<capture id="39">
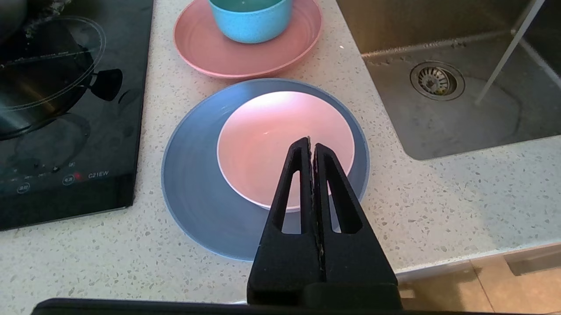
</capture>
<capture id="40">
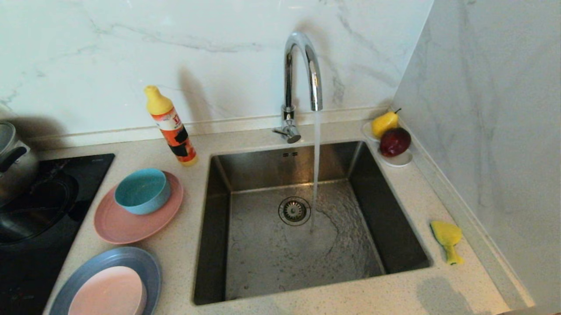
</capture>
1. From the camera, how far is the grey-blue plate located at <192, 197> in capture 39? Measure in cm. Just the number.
26.8
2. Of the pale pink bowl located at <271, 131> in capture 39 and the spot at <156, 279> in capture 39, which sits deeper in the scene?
pale pink bowl located at <271, 131> in capture 39
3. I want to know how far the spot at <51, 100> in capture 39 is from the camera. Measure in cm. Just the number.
34.8
